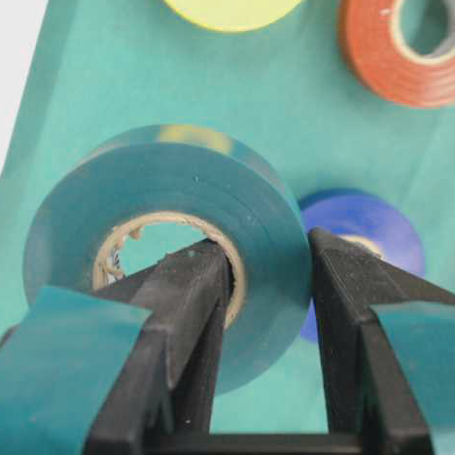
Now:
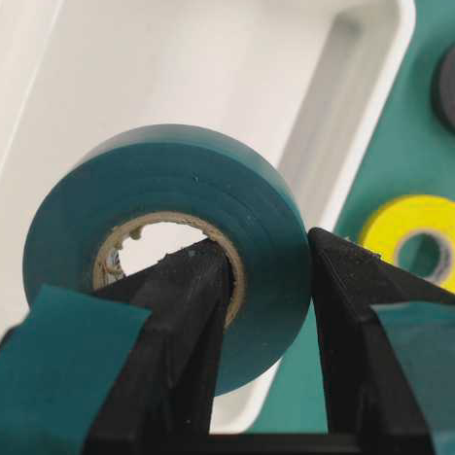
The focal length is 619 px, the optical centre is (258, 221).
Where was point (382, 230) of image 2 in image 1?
out of view
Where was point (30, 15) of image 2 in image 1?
out of view
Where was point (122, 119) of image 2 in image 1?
out of view
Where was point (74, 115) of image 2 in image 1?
out of view
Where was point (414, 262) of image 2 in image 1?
out of view
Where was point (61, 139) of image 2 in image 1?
out of view
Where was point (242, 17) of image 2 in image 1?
out of view
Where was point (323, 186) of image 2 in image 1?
out of view
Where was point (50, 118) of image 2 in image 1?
out of view
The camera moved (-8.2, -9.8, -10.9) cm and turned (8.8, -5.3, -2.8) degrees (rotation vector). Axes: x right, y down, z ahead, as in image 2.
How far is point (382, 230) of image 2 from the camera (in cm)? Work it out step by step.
Same point in image 1: out of view, so can't triangulate
Depth: about 37.2 cm
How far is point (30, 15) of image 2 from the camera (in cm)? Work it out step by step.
Same point in image 1: out of view, so can't triangulate
Depth: about 35.5 cm
